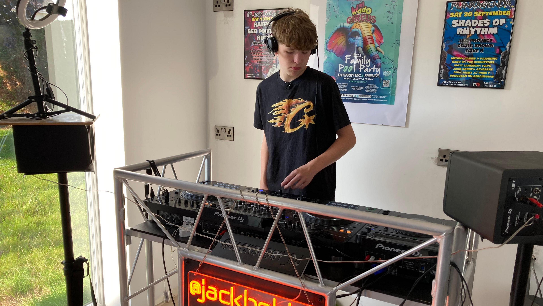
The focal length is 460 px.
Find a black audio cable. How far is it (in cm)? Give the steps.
Pixel: (364, 284)
Opposite edges: (335, 296), (396, 265)
Size in the image = √((396 − 335)² + (296 − 265)²) = 68 px
True size ≈ 20.4 cm
Depth = focal length × true size / size in the image = 460 × 20.4 / 68 = 138.0 cm
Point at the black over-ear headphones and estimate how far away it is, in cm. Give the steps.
Pixel: (272, 39)
Opposite edges: (269, 22), (311, 54)
Size in the image = √((311 − 269)² + (54 − 22)²) = 53 px
True size ≈ 21.6 cm
Depth = focal length × true size / size in the image = 460 × 21.6 / 53 = 187.5 cm
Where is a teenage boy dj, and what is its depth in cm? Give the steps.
Pixel: (299, 115)
Opposite edges: (291, 8), (307, 196)
Size in the image = √((307 − 291)² + (196 − 8)²) = 189 px
True size ≈ 80.2 cm
Depth = focal length × true size / size in the image = 460 × 80.2 / 189 = 195.2 cm
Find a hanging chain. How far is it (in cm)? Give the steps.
Pixel: (284, 244)
Opposite edges: (256, 192), (312, 304)
Size in the image = √((312 − 256)² + (304 − 192)²) = 125 px
True size ≈ 37.3 cm
Depth = focal length × true size / size in the image = 460 × 37.3 / 125 = 137.3 cm
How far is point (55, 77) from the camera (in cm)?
235.4
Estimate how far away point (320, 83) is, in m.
1.95
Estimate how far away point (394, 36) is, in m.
2.45
